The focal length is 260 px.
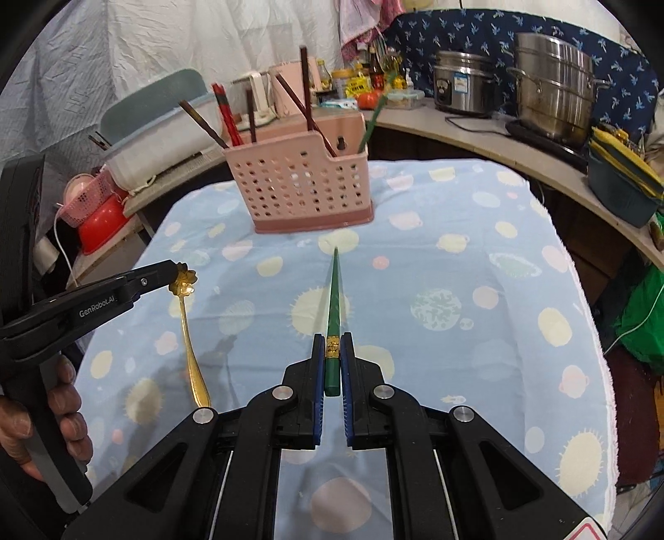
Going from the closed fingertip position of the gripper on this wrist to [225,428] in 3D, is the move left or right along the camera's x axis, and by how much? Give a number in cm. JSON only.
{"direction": "left", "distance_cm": 3.5}

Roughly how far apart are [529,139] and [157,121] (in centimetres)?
105.6

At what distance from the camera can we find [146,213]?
58.3 cm

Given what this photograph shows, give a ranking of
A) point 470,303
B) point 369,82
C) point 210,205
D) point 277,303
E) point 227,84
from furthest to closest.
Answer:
point 369,82 > point 227,84 > point 210,205 > point 277,303 > point 470,303

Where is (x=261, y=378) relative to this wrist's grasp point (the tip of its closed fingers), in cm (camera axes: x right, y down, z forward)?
(-7.1, 5.9, 9.8)

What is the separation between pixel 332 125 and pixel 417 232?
18.7 centimetres

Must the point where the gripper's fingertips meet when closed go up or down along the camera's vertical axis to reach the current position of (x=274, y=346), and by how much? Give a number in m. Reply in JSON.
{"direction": "down", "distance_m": 0.032}

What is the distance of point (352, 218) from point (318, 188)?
0.067 meters

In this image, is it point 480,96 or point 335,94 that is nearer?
point 480,96

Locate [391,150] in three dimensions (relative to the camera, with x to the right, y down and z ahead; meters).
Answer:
(0.223, -0.492, 0.886)

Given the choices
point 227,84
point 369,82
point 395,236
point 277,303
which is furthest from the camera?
point 369,82

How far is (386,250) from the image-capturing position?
1.029 ft

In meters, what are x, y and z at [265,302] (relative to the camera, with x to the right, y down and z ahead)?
(-0.080, 0.027, 0.294)

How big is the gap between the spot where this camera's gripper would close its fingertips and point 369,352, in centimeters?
11.0

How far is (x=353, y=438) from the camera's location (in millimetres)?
64

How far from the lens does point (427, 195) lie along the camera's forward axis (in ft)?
1.230

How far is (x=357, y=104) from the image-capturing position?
85.1 centimetres

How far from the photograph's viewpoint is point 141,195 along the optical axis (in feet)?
1.802

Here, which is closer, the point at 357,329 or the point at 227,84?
the point at 357,329

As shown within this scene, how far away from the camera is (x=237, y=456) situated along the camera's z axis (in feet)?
0.158

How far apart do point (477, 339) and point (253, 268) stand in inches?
11.13

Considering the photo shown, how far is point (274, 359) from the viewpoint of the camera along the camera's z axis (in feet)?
0.792

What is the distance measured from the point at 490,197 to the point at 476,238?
0.112m

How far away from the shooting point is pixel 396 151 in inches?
34.31

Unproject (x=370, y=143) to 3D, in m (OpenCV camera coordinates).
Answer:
(0.150, -0.556, 0.942)

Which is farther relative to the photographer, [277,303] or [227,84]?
[227,84]

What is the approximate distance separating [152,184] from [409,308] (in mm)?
774
